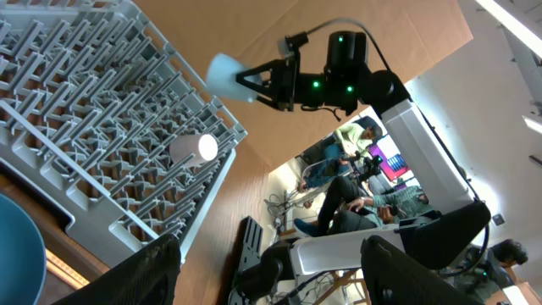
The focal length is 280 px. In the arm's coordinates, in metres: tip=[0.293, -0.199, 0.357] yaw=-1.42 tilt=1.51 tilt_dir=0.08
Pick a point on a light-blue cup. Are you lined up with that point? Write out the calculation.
Light-blue cup: at (23, 263)
Where the gripper would land if lowered straight down: below the image
Offset right in the image ≈ -0.039 m
Offset up in the image ≈ 0.130 m
Image right, in the arm's axes = (cos(yaw), sin(yaw)) = (cos(-1.42), sin(-1.42)) = (0.150, -0.989)
Image up, in the arm's axes = (-sin(yaw), cos(yaw)) = (0.989, 0.150)
Move = offset right * image right + offset up * image up = -0.039 * (0.150, -0.989) + 0.130 * (0.989, 0.150) = (0.123, 0.058) m
Goal = tip + move = (0.293, -0.199) + (0.123, 0.058) = (0.416, -0.141) m
Length of the move = sqrt(0.123^2 + 0.058^2) = 0.136 m
Lined up (within 0.02 m)? 0.136 >= 0.02, so no
